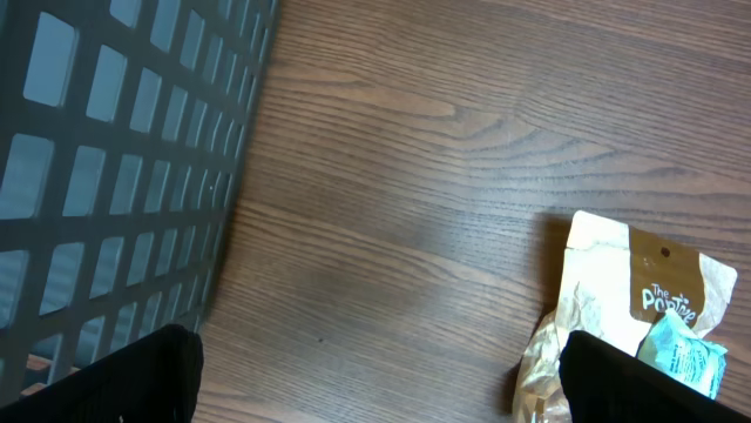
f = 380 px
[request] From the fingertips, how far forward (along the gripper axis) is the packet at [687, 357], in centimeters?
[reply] Along the tool axis, the packet at [687, 357] sits beyond the tool tip by 10.2 cm.
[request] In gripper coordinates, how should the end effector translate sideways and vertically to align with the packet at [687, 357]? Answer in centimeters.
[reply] The alignment correction needed for the packet at [687, 357] in gripper coordinates is 19.5 cm to the right and 11.3 cm down.
